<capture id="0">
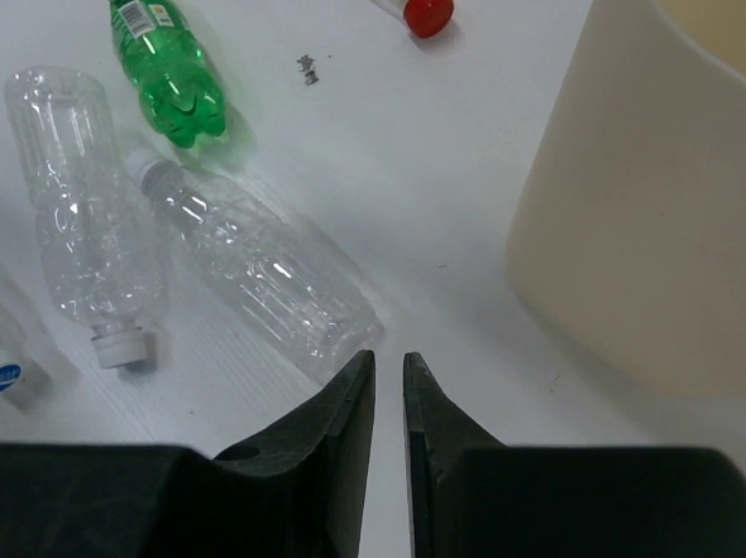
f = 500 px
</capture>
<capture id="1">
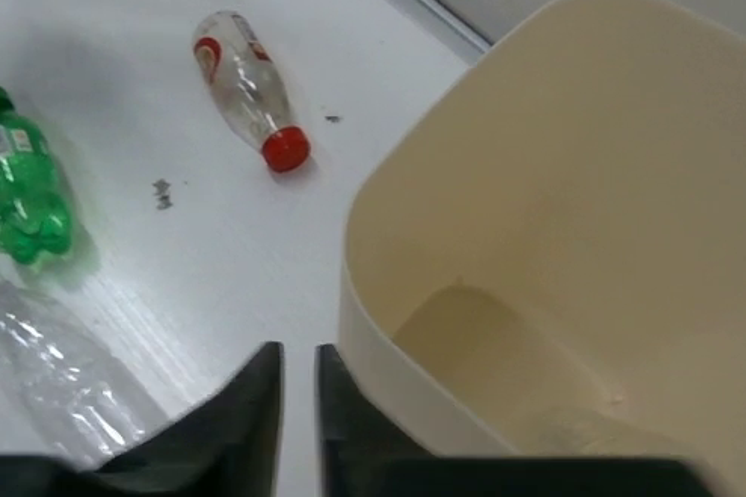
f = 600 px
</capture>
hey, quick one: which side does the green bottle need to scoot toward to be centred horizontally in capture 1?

Right

